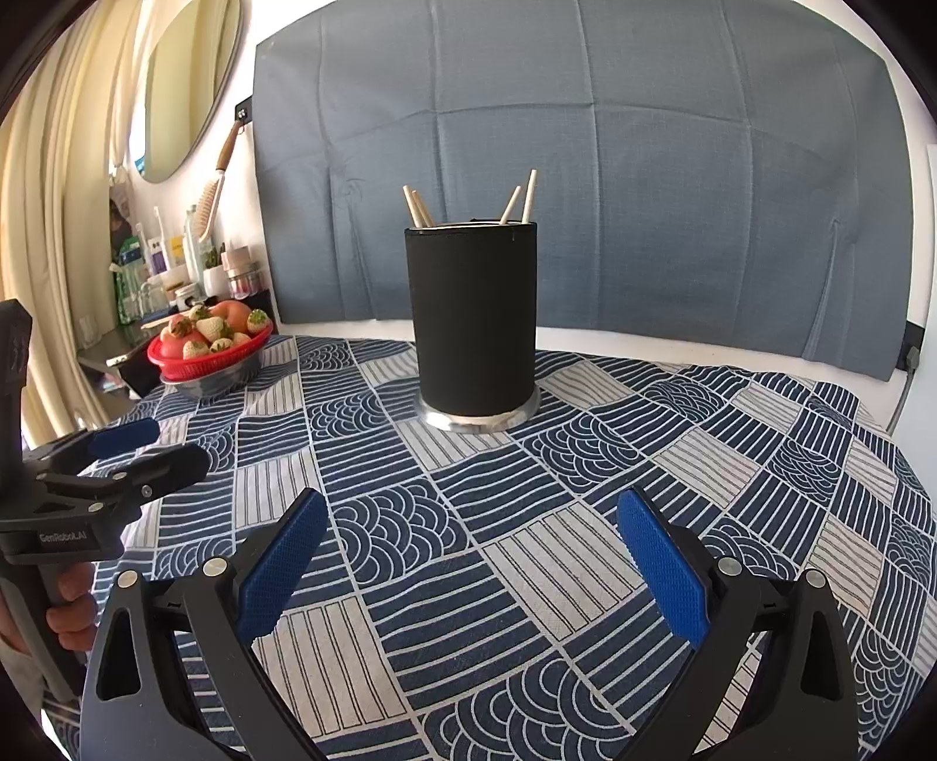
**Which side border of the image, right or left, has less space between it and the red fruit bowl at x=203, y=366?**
Left.

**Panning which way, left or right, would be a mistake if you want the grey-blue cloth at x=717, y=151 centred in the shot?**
Left.

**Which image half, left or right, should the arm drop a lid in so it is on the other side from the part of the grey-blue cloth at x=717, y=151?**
Left.

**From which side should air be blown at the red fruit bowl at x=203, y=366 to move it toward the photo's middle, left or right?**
Left.

